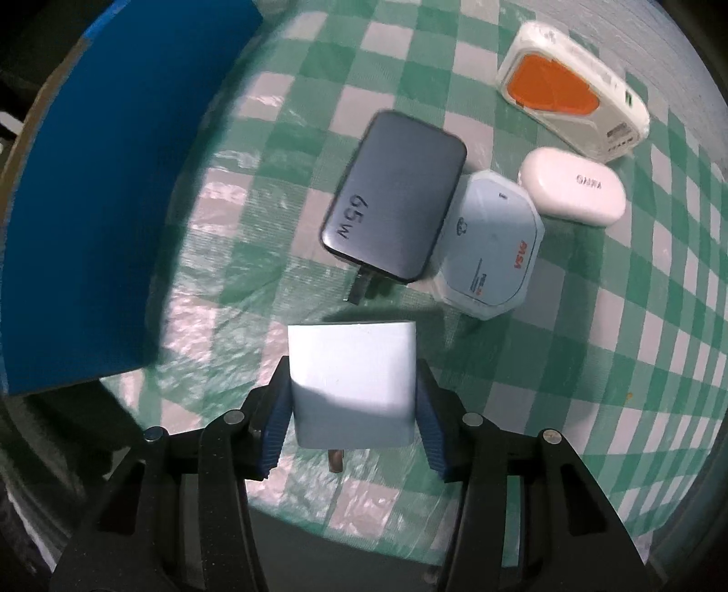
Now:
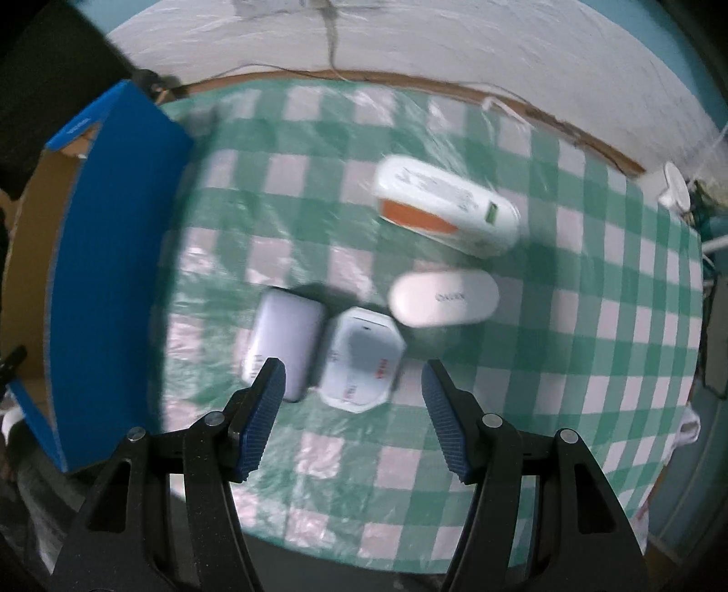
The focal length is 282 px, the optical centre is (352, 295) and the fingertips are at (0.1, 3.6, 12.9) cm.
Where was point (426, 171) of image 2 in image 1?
[568, 41]
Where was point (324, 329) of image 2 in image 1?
[456, 184]
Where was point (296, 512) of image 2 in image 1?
[352, 485]
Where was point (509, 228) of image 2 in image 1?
[644, 118]
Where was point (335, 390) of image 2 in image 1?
[460, 278]
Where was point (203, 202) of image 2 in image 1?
[277, 52]
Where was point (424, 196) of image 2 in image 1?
[571, 58]
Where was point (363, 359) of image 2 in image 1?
[498, 236]
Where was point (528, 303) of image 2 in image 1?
[637, 226]
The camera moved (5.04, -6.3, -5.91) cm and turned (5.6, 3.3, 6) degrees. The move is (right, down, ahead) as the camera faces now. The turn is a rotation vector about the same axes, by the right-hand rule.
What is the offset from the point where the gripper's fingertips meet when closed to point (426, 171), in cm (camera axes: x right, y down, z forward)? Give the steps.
Same point in image 1: (568, 41)
Lens distortion: too large to triangulate
Depth by eye ≈ 13.8 cm
Right of the camera ≈ 4.0 cm
Down from the camera ≈ -6.7 cm
Offset = (right, down, depth) - fingertips = (4.0, -6.7, 13.8) - (0.1, 3.6, 12.9) = (3.9, -10.3, 0.9) cm
Between the fingers? no
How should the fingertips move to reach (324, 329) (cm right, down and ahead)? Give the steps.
Same point in image 1: (456, 184)
Lens distortion: large, but it has little effect on this depth
Without the rotation = (456, 184) rotated by (-5.6, -3.3, -6) degrees = (425, 208)
Disparity in y = 208 - 329 = -121 px
Pixels from centre = 208 - 295 = -87 px
Depth = (focal length · move down - pixels from centre · move ahead) / disparity = (282 · (-6.3) - (-87) · (-5.91)) / (-121) = (-1776.6 - 514.17) / (-121) = -2290.77 / (-121) = 18.9 cm
Right of the camera = (x - centre x) · depth / focal length = (324 - 352) · 18.9 / 282 = -1.9 cm
Down from the camera = (y - centre y) · depth / focal length = (329 - 295) · 18.9 / 282 = 2.3 cm
Offset = (right, down, depth) - fingertips = (-1.9, 2.3, 18.9) - (0.1, 3.6, 12.9) = (-2.0, -1.3, 6.0) cm
Between the fingers? no
